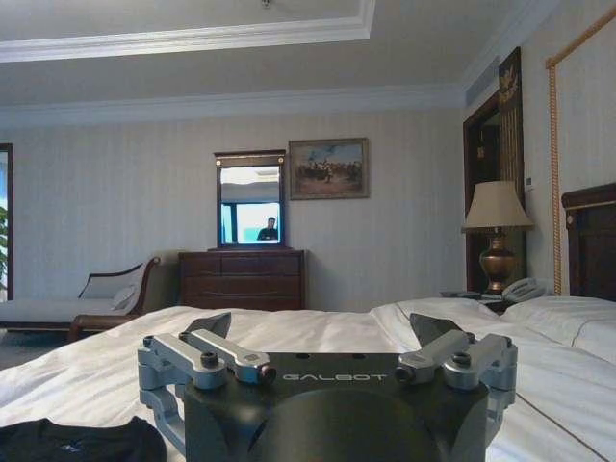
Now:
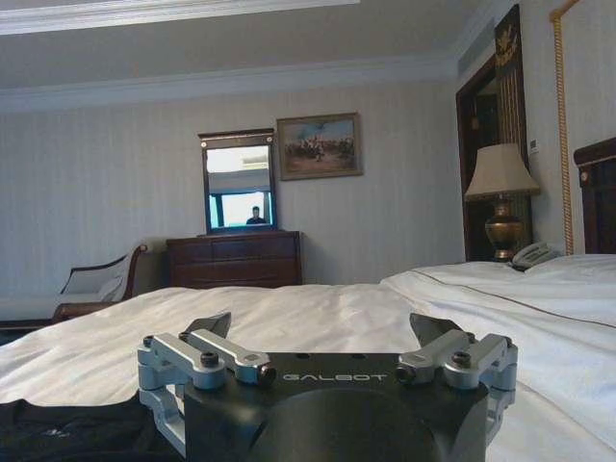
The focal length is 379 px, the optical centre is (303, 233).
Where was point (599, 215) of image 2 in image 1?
[582, 257]
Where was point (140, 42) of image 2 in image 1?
[163, 68]
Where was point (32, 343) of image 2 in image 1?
[52, 362]
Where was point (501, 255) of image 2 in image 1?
[494, 287]
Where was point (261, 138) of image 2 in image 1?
[273, 158]
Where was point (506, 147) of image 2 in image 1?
[502, 184]
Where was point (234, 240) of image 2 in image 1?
[242, 256]
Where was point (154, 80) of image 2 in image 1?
[175, 100]
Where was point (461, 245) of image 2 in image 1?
[463, 273]
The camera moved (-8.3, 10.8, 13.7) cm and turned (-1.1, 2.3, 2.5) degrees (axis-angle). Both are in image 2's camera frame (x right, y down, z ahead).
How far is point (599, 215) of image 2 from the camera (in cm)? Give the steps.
In image 1: (582, 257)
Lens distortion: small
With the camera's turn undone = (582, 257) rotated by (1.1, -2.3, -2.5) degrees = (560, 238)
Parallax in x = 560 - 599 = -39 px
Pixels from centre = 560 - 303 = 257 px
Depth = (focal length * move right - pixels from centre * move ahead) / parallax = (379 * (-8.3) - 257 * 13.7) / (-39) = (-3145.7 - 3520.9) / (-39) = -6666.6 / (-39) = 170.9 cm
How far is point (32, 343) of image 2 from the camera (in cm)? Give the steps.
In image 1: (52, 362)
Lens distortion: small
With the camera's turn undone = (52, 362) rotated by (1.1, -2.3, -2.5) degrees = (37, 369)
Parallax in y = 369 - 343 = 26 px
Pixels from centre = 369 - 233 = 136 px
Depth = (focal length * move down - pixels from centre * move ahead) / parallax = (379 * 10.8 - 136 * 13.7) / 26 = (4093.2 - 1863.2) / 26 = 2230 / 26 = 85.8 cm
